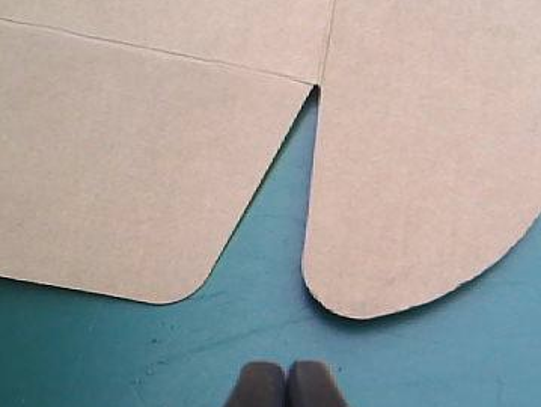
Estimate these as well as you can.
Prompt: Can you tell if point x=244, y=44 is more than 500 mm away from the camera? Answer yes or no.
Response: no

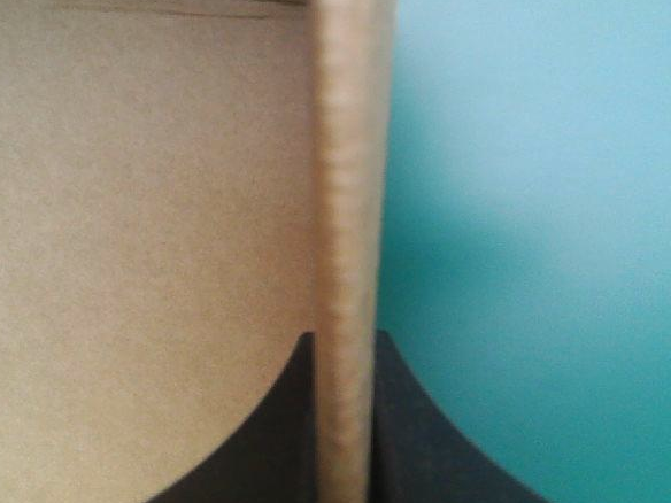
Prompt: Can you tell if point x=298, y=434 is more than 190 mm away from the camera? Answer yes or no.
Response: no

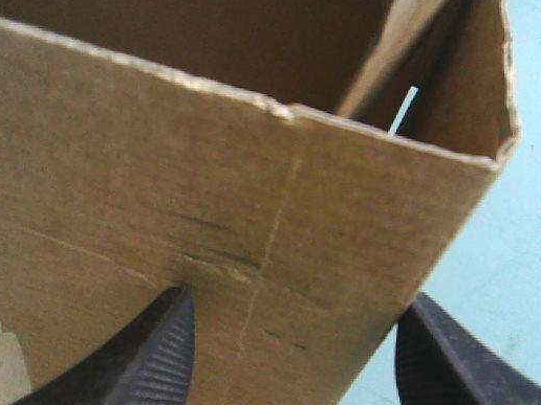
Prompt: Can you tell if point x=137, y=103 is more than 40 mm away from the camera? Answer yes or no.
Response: yes

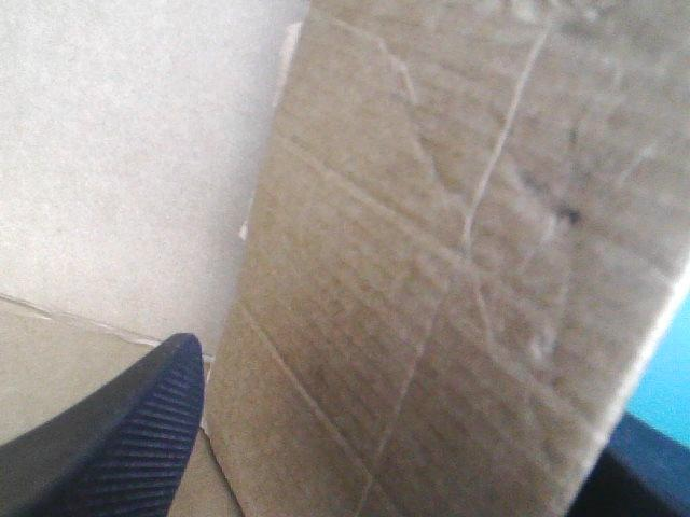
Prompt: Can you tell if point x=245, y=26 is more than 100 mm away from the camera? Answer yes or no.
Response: yes

